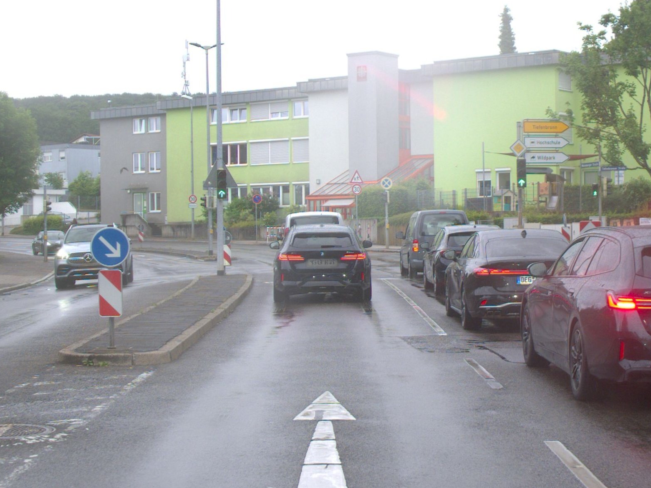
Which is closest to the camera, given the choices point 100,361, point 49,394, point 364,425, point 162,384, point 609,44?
point 364,425

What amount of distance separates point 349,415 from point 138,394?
2.13 meters

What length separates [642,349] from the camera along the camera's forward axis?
10999 millimetres

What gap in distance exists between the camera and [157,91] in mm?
15566

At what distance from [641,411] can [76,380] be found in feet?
17.7

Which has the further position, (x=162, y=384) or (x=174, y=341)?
(x=174, y=341)

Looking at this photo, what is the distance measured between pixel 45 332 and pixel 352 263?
12.0 m

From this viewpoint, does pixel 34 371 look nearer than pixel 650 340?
No

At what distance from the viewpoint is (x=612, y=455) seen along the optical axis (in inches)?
365

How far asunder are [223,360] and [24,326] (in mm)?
2150

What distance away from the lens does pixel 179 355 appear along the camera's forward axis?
15.4m

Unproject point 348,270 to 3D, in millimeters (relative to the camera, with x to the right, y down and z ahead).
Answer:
(429, 501, 26844)

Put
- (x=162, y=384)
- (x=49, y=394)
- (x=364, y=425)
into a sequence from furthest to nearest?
(x=162, y=384) > (x=49, y=394) > (x=364, y=425)

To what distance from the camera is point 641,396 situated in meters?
11.2

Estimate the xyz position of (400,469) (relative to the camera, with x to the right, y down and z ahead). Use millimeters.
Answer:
(459, 1373, 8775)

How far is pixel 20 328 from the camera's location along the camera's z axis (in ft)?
50.4

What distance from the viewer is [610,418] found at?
1113 centimetres

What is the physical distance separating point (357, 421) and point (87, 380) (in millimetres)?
3774

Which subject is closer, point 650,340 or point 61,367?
point 650,340

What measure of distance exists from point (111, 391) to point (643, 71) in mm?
62474

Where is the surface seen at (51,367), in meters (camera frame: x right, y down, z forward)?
(-2.91, 1.30, 15.21)

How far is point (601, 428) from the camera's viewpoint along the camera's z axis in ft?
36.5

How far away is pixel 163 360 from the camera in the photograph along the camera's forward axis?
50.2 feet
